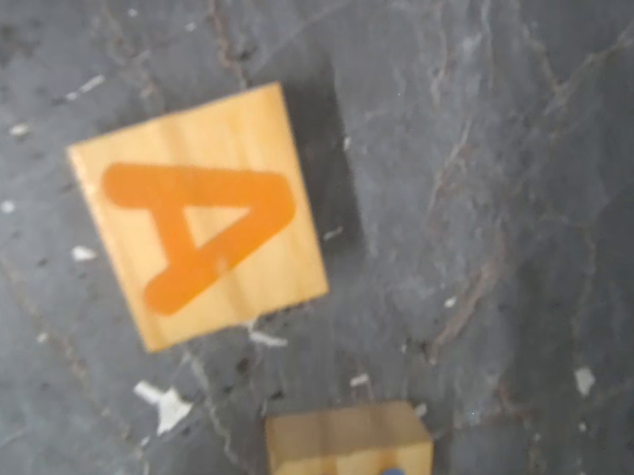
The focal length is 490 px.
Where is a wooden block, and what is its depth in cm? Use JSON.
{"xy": [194, 187], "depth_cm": 6.8}
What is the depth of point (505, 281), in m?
0.097
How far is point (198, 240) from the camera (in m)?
0.071
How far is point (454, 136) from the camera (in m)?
0.086
